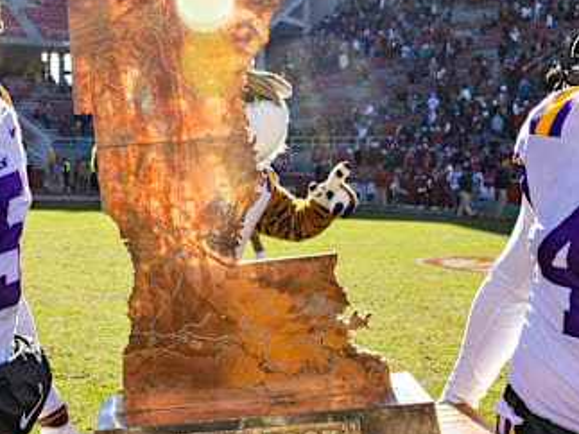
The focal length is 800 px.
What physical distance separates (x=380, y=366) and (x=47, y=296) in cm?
630

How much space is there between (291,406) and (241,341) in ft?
0.65

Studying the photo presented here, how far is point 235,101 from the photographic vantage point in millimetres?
1994

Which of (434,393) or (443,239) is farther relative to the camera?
(443,239)

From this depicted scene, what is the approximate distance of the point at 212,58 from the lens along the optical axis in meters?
1.96

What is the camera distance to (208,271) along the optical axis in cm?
199

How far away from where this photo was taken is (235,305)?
1.97 metres

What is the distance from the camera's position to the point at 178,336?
194 cm

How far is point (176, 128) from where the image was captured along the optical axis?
1.96m

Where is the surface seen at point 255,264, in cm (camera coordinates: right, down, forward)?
(-8, 12, 198)

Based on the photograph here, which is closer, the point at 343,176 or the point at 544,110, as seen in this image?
the point at 544,110

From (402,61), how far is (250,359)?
2488 centimetres

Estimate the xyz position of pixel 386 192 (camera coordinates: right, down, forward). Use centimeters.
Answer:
(248, -62, 2020)

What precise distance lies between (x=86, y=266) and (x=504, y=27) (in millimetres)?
19473

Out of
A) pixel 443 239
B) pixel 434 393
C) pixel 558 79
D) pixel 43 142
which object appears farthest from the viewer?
pixel 43 142

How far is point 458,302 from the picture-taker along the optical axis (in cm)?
755

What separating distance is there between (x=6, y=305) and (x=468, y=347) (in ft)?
3.70

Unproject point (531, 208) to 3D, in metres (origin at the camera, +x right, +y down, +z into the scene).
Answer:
(0.59, -0.02, 1.90)

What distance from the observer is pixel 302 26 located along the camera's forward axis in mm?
30528

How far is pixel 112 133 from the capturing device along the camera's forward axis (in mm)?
1937

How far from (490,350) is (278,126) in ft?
4.94

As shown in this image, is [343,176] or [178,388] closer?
[178,388]

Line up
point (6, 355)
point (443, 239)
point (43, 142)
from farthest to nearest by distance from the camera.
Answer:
1. point (43, 142)
2. point (443, 239)
3. point (6, 355)
